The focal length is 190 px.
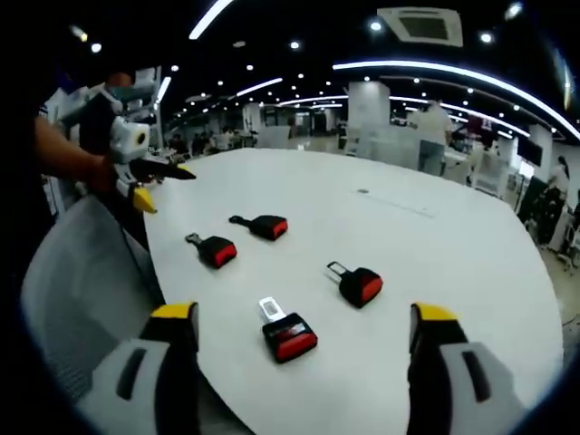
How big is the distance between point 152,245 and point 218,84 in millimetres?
5934

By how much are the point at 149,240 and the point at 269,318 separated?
38.0 cm

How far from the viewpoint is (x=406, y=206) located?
49.7 cm

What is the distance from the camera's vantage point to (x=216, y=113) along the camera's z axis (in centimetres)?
530.6

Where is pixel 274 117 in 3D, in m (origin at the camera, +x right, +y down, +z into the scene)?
(-0.746, -3.567, 5.768)

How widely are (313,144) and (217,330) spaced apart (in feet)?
18.939

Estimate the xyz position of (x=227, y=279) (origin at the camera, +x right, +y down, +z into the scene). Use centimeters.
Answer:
(-10.9, 9.0, 27.9)

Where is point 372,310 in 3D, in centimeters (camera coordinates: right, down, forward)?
(9.9, 11.5, 21.9)

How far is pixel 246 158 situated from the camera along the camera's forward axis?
1301 mm

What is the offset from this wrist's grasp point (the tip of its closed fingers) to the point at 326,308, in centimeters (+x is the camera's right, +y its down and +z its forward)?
(3.6, 5.0, 10.3)

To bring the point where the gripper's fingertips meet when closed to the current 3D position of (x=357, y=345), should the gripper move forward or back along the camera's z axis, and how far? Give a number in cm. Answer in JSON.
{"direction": "forward", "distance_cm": 5.1}

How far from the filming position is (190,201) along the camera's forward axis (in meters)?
0.585

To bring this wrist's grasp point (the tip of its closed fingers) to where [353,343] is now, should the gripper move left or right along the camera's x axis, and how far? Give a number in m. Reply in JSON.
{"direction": "right", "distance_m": 0.062}

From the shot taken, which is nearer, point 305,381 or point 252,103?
point 305,381

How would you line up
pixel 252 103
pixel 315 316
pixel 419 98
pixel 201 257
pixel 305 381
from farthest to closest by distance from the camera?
1. pixel 252 103
2. pixel 419 98
3. pixel 201 257
4. pixel 315 316
5. pixel 305 381

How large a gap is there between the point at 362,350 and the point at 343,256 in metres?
0.172

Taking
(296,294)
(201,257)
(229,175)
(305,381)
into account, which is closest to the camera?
(305,381)

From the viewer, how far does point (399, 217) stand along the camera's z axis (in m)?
0.441

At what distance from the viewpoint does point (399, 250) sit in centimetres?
32.4

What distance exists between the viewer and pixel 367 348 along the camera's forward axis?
17.1 cm

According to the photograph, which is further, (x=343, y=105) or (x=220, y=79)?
(x=343, y=105)

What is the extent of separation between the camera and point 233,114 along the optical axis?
552.5 cm

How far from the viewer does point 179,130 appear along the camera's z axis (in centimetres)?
498.2

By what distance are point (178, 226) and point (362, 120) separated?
5225 mm

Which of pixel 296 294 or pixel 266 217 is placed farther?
pixel 266 217

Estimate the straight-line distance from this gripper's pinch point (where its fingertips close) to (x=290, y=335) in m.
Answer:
0.071
